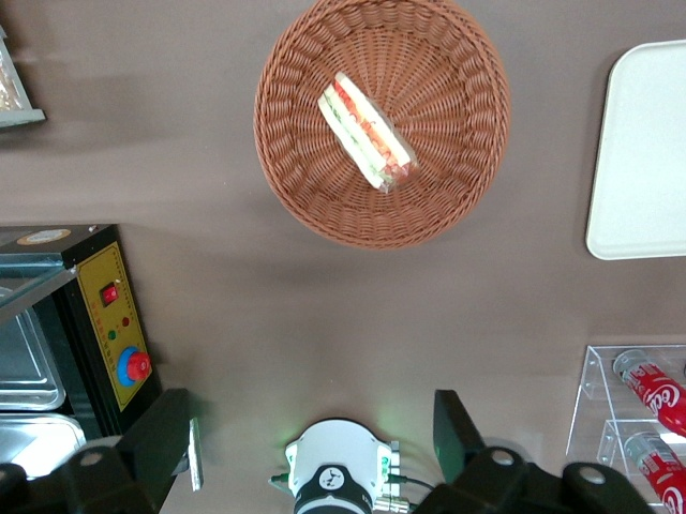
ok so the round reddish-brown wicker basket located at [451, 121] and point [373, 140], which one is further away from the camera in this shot the round reddish-brown wicker basket located at [451, 121]
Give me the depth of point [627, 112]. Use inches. about 19.8 in
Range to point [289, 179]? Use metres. about 0.523 m
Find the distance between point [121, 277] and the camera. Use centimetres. about 60.5 cm
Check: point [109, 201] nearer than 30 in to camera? yes
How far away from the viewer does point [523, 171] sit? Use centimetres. about 53.8 cm
